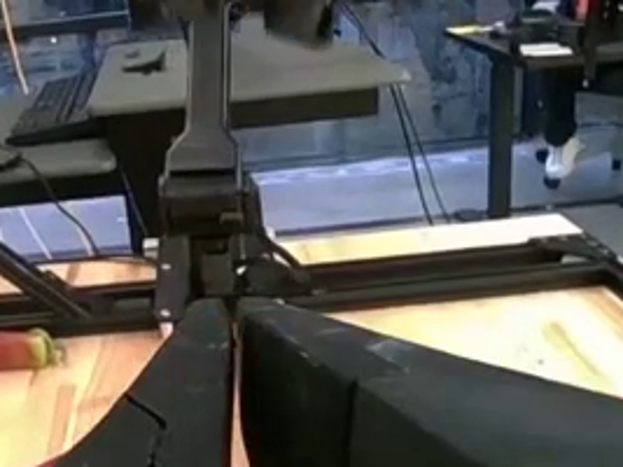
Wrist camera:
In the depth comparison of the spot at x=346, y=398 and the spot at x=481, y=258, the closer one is the spot at x=346, y=398.
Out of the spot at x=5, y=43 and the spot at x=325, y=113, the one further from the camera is the spot at x=5, y=43.
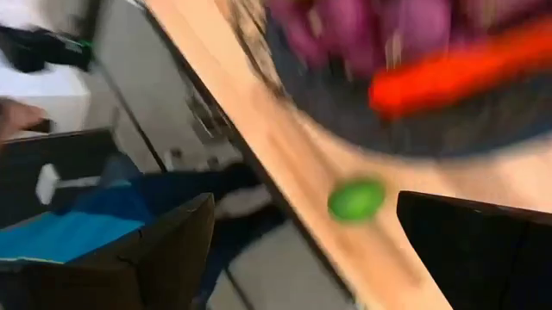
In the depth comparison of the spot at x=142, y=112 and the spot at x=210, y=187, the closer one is the spot at x=210, y=187.
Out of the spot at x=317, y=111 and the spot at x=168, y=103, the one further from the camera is the spot at x=168, y=103.
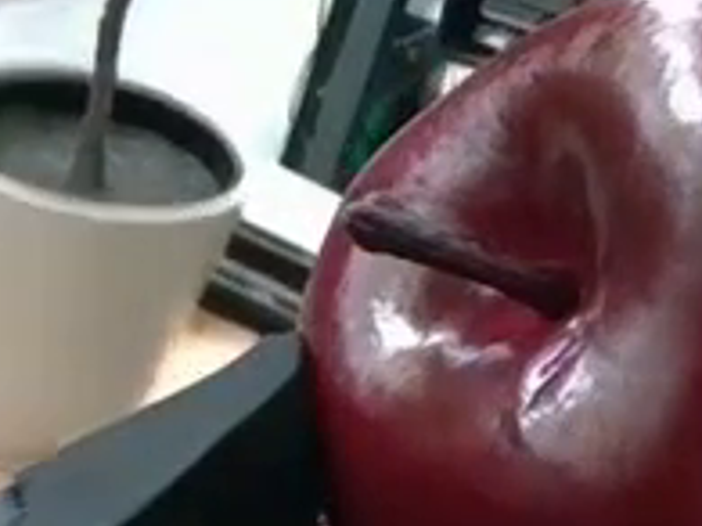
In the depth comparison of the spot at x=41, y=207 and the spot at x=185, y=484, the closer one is the spot at x=185, y=484.
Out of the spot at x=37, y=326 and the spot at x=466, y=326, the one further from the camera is the spot at x=37, y=326.
